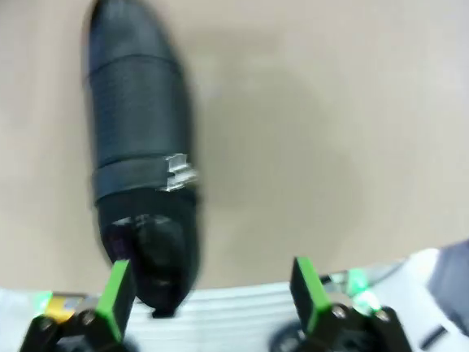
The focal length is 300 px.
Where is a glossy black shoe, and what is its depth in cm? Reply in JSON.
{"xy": [141, 106], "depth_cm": 19.9}
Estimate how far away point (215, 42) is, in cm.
23.6
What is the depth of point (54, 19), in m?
0.22
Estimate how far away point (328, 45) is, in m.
0.24
